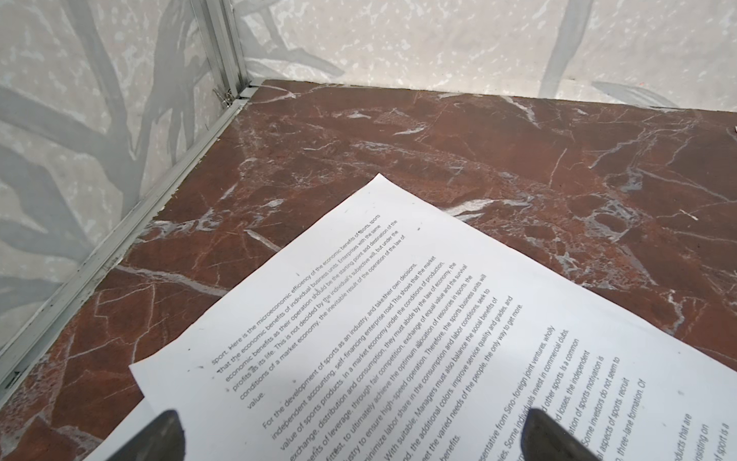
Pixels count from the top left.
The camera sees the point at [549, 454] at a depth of 0.08 meters.
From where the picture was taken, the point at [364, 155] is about 0.31 meters away.
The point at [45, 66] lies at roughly 0.25 meters from the camera.
